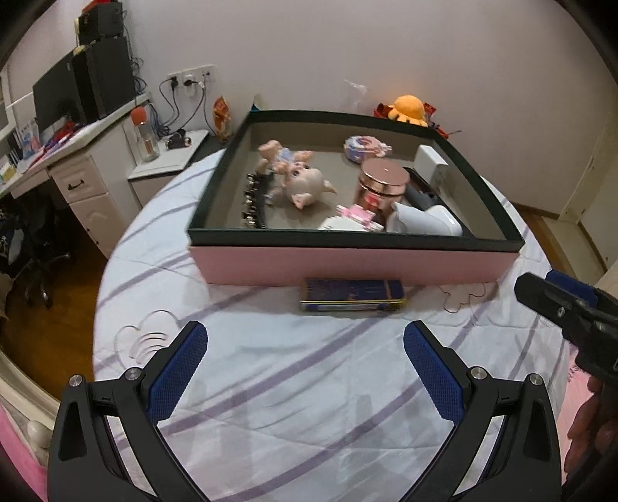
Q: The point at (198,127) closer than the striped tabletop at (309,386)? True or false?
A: False
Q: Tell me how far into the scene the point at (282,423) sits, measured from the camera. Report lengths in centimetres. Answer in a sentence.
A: From where the picture was taken, the point at (282,423) is about 11.8 centimetres away.
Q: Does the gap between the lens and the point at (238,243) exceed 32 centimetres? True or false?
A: False
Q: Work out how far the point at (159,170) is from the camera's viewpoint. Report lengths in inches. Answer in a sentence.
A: The point at (159,170) sits 31.7 inches from the camera.
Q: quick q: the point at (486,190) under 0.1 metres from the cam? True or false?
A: False
